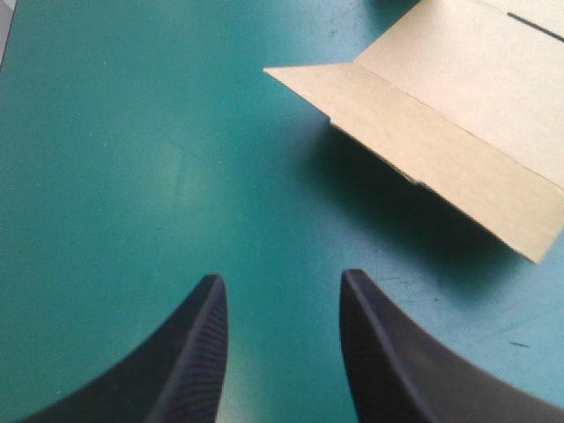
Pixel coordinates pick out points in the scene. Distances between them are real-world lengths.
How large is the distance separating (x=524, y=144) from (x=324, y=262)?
149 millimetres

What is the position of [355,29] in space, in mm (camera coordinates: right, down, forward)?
(63, -131, 357)

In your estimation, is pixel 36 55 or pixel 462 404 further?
pixel 36 55

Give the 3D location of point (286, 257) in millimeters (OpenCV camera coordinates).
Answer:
(6, 45, 287)

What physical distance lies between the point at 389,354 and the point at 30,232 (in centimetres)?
33.7

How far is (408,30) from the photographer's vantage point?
34.3cm

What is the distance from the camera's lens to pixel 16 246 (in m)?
0.337

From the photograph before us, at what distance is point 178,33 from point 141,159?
13.1 cm

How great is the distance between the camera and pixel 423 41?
1.101 ft

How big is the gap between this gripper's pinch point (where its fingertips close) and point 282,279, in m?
0.163

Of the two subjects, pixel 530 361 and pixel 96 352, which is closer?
pixel 530 361

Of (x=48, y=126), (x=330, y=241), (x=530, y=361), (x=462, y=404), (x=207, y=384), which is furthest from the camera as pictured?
(x=48, y=126)

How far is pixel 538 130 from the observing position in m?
0.285

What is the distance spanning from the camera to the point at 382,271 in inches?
10.62

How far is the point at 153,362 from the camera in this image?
76mm

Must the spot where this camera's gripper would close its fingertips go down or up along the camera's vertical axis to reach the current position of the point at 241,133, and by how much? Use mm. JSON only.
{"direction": "up", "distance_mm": 75}

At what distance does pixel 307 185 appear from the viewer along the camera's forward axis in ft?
1.004

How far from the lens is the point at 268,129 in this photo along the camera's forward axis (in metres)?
0.334

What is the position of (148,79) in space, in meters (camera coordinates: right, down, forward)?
(-0.114, -0.096, 0.383)

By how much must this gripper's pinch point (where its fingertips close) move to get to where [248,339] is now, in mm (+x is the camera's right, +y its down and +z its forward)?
(-20, 61, 150)

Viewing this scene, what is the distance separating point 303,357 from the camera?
25.9 centimetres

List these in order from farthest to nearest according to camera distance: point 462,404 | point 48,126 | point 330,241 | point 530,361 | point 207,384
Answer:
point 48,126 → point 330,241 → point 530,361 → point 207,384 → point 462,404

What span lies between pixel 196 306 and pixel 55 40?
42.6 cm

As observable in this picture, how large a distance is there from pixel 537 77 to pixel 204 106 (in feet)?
0.799

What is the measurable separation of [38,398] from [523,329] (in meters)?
0.297

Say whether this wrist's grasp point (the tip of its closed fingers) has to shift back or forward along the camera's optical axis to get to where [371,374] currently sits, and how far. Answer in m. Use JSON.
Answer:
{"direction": "back", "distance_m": 0.033}

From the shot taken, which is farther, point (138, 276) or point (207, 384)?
point (138, 276)
